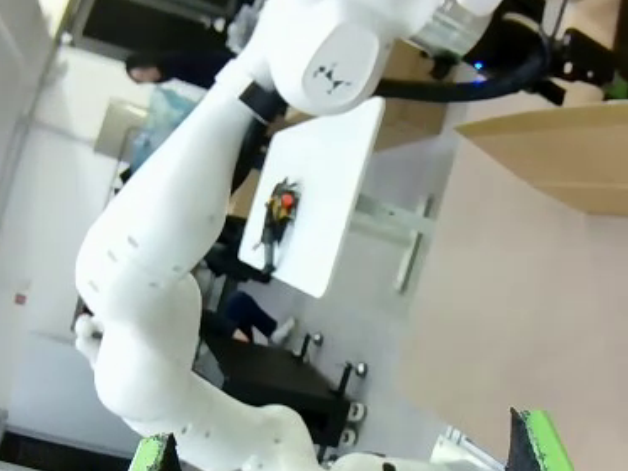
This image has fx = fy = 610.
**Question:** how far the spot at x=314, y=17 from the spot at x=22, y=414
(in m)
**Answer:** 5.95 meters

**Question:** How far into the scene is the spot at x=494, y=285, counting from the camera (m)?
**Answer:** 0.87 meters

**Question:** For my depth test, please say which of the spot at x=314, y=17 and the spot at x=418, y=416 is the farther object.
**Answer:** the spot at x=418, y=416

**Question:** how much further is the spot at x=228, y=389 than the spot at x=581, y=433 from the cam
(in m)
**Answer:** 1.99 meters

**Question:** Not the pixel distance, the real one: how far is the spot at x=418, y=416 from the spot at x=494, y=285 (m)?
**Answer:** 1.67 meters

